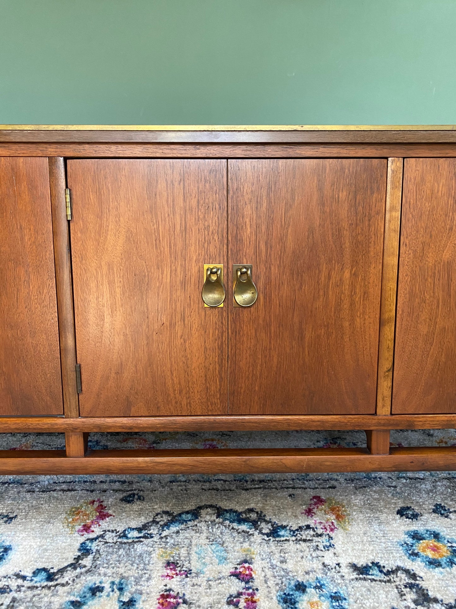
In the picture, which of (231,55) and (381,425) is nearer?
(381,425)

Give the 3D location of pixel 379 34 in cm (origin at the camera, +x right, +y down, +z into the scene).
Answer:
(44, -78, 105)

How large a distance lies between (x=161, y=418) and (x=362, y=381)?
1.30ft

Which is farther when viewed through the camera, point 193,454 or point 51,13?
point 51,13

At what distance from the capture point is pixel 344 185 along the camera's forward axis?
0.65 m

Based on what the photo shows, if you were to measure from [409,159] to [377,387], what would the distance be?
43 centimetres

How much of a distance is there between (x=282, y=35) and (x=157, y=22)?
0.36 meters

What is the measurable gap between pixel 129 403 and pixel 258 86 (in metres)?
0.94

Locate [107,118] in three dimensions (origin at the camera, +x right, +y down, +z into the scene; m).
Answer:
(-0.35, -0.55, 1.07)

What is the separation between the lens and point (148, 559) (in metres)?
0.60

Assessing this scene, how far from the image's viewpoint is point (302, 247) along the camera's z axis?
2.18ft

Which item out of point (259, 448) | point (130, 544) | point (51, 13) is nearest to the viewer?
point (130, 544)

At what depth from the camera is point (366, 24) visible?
1.05 meters

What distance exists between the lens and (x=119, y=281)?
667 millimetres

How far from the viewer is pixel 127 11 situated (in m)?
1.03

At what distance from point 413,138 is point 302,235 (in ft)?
0.83

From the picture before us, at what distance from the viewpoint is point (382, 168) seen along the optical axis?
651mm

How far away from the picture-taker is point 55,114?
1064 mm

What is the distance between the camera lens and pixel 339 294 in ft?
2.22

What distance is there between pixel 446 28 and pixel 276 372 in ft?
3.72

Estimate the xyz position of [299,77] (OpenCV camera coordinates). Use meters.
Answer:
(0.21, -0.66, 1.06)

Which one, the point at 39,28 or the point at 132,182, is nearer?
the point at 132,182

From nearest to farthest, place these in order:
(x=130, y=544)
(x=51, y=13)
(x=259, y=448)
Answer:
(x=130, y=544)
(x=259, y=448)
(x=51, y=13)
